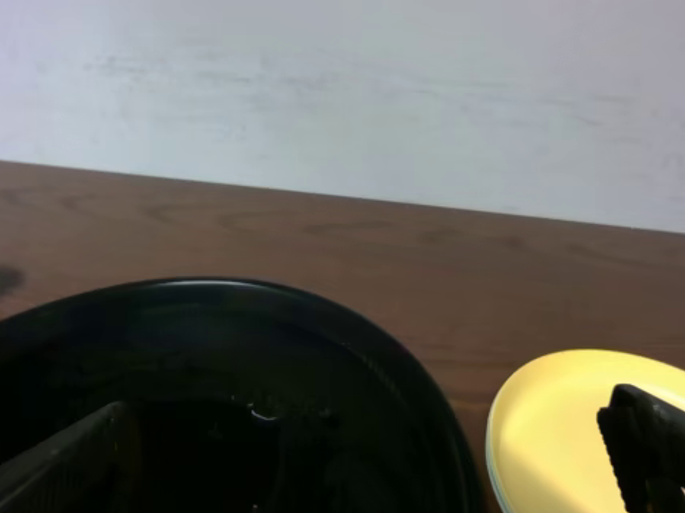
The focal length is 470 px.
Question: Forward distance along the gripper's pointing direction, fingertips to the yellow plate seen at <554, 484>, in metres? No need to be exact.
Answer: 0.12

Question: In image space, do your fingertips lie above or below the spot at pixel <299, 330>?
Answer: below

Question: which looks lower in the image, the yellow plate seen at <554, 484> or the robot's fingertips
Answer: the yellow plate seen at <554, 484>

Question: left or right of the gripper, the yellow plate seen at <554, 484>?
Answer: right

